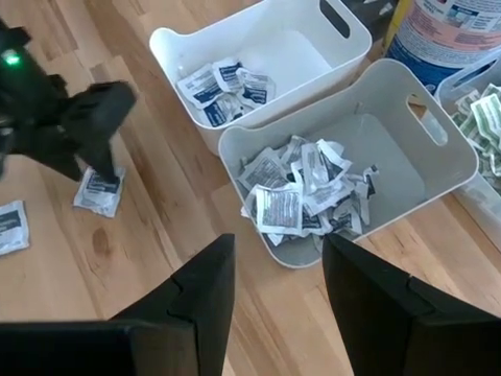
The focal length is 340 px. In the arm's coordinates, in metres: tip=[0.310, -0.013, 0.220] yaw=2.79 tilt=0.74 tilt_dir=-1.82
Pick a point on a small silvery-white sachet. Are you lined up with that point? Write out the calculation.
Small silvery-white sachet: pixel (2, 230)
Going straight down, the gripper lands at: (285, 295)
Error right in the picture ≈ -0.295 m
Error up in the picture ≈ 0.064 m
Picture right, in the arm's axes = (cos(yaw), sin(yaw)) = (cos(2.79), sin(2.79)) = (-0.939, 0.344)
Picture up, in the arm's axes = (-sin(yaw), cos(yaw)) = (-0.344, -0.939)
Move = error right × picture right + error up × picture up = -0.295 × (-0.939, 0.344) + 0.064 × (-0.344, -0.939) = (0.255, -0.162) m
Target = tip + move = (0.310, -0.013) + (0.255, -0.162) = (0.565, -0.175) m
Length of the move = √(0.255² + (-0.162)²) = 0.302 m
Lined up (within 0.02 m)? 0.302 ≥ 0.02, so no
